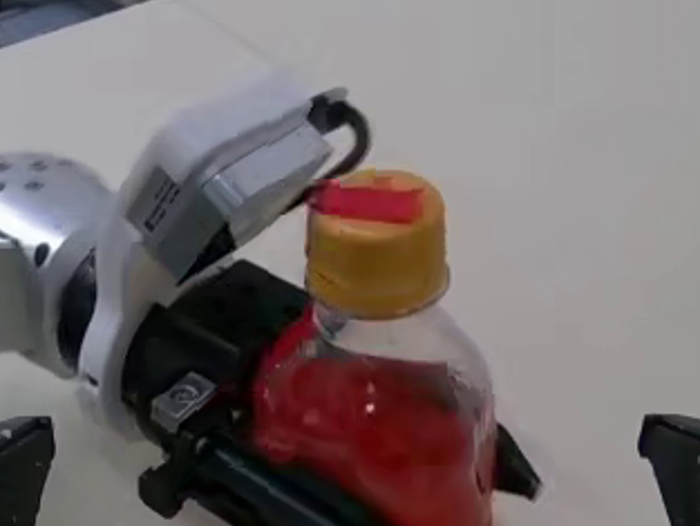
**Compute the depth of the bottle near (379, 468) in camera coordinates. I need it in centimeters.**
20.9cm

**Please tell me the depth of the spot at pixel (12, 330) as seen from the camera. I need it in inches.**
10.7in

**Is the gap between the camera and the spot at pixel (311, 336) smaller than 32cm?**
yes

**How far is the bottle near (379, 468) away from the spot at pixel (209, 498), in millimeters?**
47mm

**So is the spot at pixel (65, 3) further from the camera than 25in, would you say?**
yes

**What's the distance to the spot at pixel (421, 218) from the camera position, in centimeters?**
18.4cm

